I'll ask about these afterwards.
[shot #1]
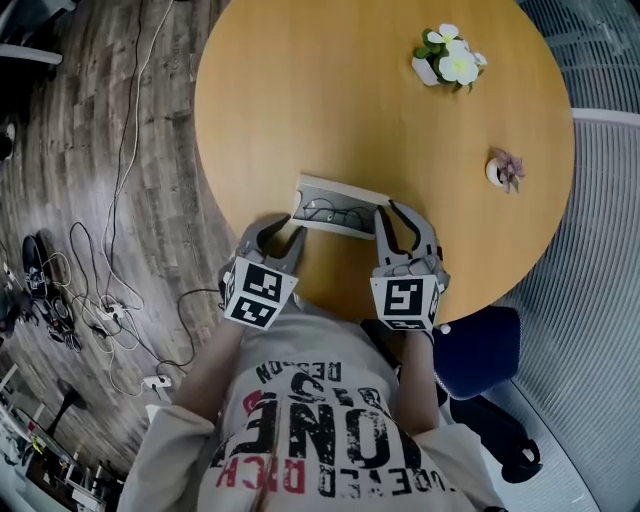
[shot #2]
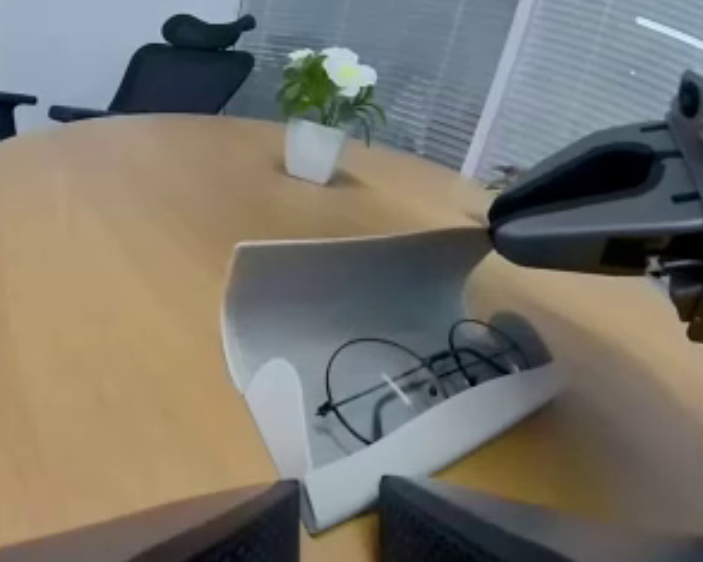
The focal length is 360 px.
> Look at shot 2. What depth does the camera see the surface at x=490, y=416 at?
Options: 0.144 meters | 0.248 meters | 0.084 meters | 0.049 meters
0.144 meters
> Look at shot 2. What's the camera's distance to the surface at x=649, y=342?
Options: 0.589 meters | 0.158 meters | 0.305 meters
0.305 meters
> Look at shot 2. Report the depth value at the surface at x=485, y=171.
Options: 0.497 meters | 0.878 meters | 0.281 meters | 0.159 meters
0.878 meters
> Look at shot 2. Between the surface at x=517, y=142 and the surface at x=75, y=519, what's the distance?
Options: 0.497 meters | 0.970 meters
0.970 meters
